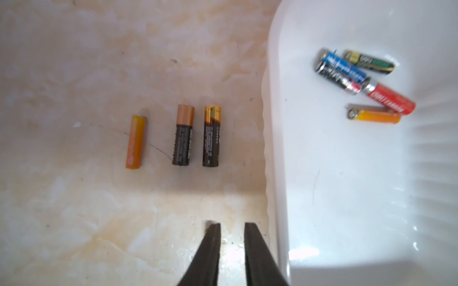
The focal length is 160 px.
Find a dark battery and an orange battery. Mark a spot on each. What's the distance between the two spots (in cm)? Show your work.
Dark battery: at (212, 125), depth ≈ 13.4 cm
Orange battery: at (139, 120), depth ≈ 13.6 cm
Difference across the image ≈ 6.3 cm
Depth difference = 13.6 − 13.4 = 0.2 cm
Distance = √(difference across the image² + depth difference²) = √(6.3² + 0.2²) = 6.3 cm
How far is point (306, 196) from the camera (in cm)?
14.9
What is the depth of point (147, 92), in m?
0.15
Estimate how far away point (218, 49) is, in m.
0.15
